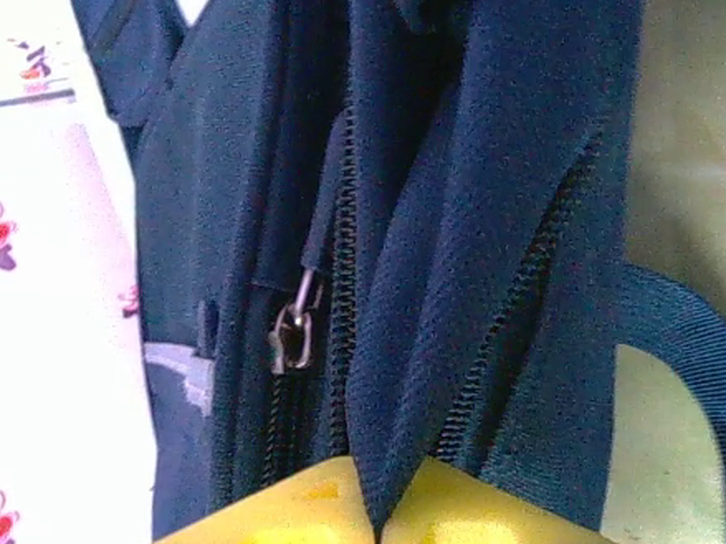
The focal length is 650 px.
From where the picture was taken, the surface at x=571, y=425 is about 0.114 metres away.
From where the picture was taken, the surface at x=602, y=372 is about 0.118 metres away.
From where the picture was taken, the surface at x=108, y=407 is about 0.653 metres away.
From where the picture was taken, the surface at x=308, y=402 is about 0.132 metres away.
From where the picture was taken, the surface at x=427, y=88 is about 0.090 metres away.
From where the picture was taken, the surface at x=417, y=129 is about 0.090 metres away.
